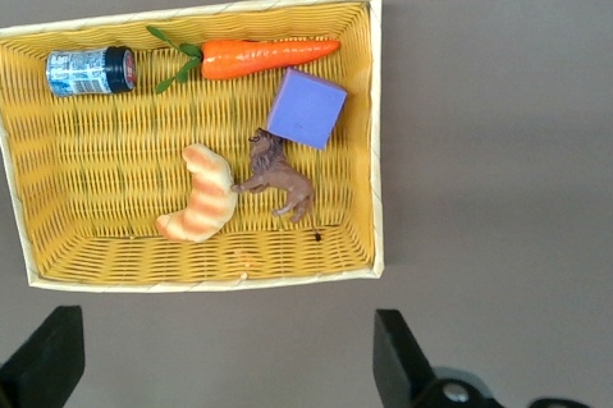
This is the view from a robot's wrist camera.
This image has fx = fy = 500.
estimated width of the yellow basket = 38.2 cm
